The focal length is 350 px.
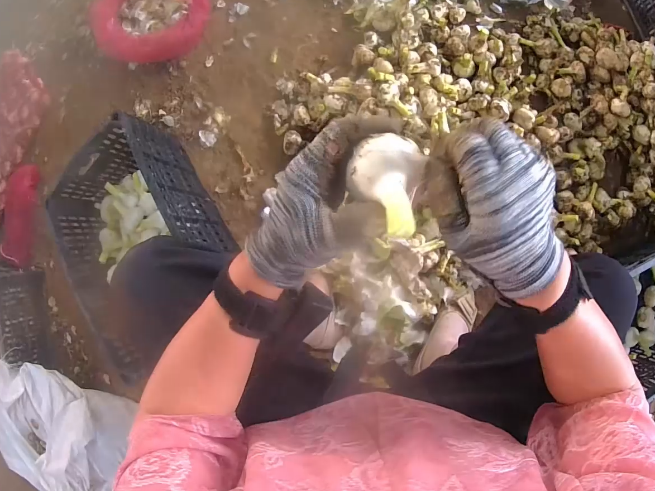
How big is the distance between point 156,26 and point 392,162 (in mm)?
813

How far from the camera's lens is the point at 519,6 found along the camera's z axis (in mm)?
628

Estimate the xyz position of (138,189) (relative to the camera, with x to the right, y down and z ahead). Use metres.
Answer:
(-0.420, -0.119, 0.668)

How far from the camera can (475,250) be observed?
199 millimetres

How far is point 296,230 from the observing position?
0.718 ft

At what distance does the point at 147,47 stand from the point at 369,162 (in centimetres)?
80.8

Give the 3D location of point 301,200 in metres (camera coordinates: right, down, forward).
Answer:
(-0.017, -0.029, 0.218)

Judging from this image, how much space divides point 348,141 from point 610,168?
80.6cm

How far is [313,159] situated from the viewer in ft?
0.714

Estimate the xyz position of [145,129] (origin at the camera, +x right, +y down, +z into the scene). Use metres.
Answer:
(-0.355, -0.215, 0.566)

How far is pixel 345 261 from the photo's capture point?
61.1 cm

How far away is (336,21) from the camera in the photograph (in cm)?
66.5

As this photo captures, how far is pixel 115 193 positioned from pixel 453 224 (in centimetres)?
66.0

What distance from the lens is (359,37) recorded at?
2.149ft

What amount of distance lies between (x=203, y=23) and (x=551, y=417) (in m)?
0.970

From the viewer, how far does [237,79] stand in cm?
69.3

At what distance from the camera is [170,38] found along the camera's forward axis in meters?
0.658

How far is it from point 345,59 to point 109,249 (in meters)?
0.639
